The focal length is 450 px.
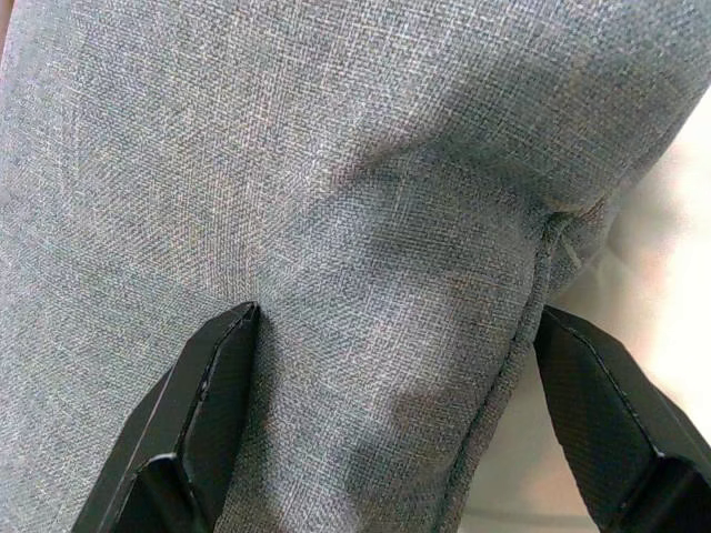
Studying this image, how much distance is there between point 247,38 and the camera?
0.08m

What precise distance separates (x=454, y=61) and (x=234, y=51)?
0.145 ft

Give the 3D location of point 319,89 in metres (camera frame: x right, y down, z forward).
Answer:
(-0.006, -0.030, 0.079)

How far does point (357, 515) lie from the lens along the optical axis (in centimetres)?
8.5

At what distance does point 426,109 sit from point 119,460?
7.0cm

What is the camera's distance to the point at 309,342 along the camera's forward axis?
0.09 meters

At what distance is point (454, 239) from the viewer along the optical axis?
79 mm

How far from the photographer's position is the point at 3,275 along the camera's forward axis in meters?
0.12

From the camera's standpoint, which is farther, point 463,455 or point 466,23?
point 463,455

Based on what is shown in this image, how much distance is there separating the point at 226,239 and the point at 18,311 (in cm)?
6.8

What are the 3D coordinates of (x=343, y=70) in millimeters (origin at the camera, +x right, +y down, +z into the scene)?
(-2, -32, 75)

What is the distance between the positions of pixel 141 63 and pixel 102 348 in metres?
0.07

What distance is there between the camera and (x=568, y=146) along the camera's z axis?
2.75 inches

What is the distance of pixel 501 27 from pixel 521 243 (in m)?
0.04

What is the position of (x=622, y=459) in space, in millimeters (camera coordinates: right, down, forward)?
(43, 32, 73)

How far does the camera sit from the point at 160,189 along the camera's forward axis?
10.1cm

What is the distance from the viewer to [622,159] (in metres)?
0.07

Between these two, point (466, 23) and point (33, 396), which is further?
point (33, 396)

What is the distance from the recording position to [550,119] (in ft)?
0.22

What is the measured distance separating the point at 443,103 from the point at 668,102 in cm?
3.4
